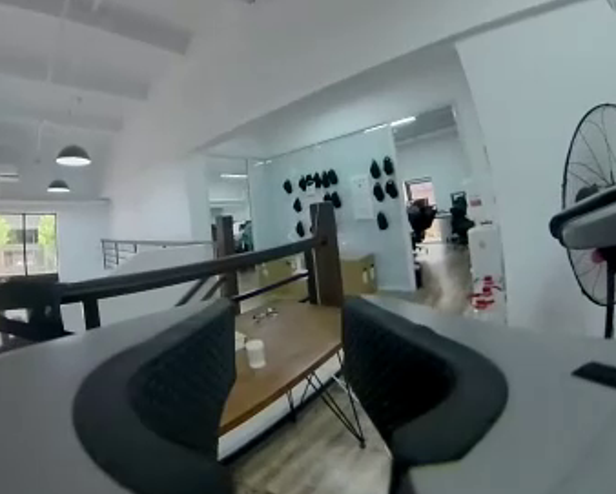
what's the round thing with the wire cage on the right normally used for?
it's a fan, so it's normally used to blow air and keep people cool.
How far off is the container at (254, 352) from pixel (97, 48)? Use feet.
14 feet.
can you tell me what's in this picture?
it's a bright white indoor space seen past two dark gripper fingers, with a wooden table, a dark railing, black items hung on a far wall and a fan on the right.
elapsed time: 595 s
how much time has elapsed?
595 seconds have elapsed.
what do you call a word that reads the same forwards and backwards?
a palindrome
